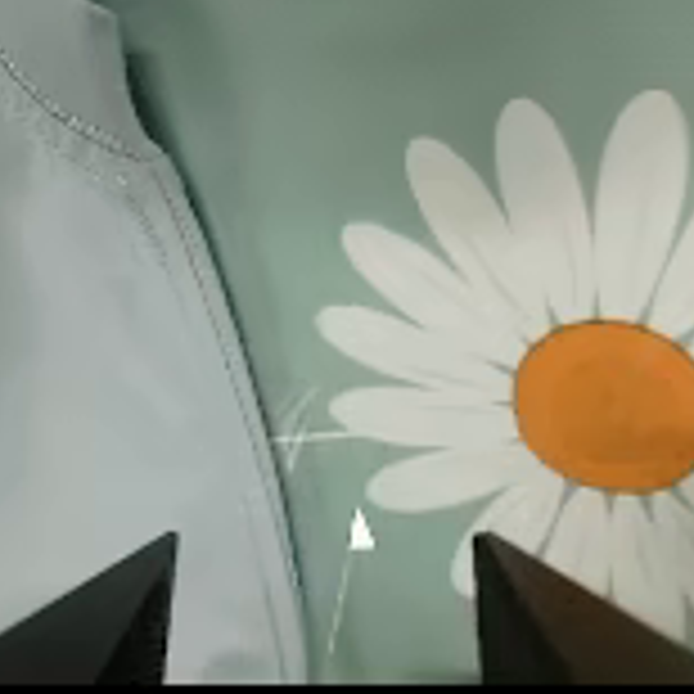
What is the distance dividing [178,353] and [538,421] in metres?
0.090

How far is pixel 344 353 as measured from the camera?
23.6 cm

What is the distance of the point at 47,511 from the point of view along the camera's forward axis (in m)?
0.304

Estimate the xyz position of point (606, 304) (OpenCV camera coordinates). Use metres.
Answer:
(0.050, -0.008, 0.203)

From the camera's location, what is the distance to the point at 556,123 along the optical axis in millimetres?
190

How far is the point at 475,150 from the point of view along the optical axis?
7.82 inches

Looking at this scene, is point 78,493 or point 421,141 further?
point 78,493

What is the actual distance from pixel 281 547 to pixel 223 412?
0.136 feet

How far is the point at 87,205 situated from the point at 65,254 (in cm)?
1.7

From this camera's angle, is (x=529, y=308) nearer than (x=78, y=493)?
Yes

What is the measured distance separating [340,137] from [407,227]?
0.023m

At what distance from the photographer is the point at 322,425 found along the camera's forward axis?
0.248 m

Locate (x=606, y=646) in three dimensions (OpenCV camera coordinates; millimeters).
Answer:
(36, 41, 143)

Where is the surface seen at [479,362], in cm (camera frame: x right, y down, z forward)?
(2.8, 0.3, 22.1)

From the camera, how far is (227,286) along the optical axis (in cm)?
23.9

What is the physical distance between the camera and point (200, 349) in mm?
251

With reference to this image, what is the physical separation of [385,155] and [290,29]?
1.20 inches

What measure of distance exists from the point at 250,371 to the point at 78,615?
0.107m

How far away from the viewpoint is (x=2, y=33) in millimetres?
225

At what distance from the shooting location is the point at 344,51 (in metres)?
0.199
